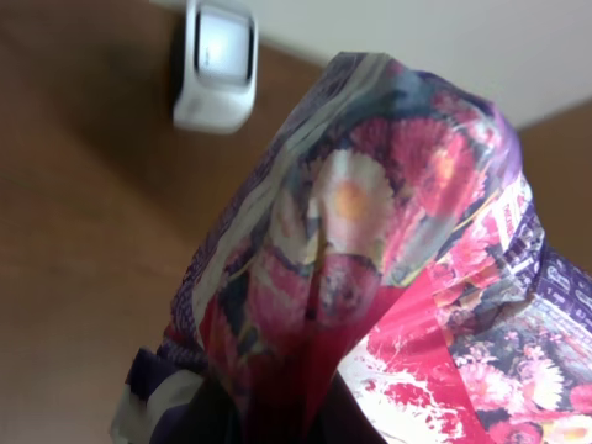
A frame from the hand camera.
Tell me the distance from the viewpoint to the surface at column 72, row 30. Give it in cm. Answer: Around 42.6 cm.
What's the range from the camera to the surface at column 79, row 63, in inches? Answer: The camera is 16.7 in from the surface at column 79, row 63.
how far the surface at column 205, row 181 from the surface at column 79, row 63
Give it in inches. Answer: 7.4 in or so.
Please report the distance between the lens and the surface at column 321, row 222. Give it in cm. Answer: Looks like 7.7 cm.
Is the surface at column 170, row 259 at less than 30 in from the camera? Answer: yep
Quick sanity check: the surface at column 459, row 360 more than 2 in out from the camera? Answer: yep
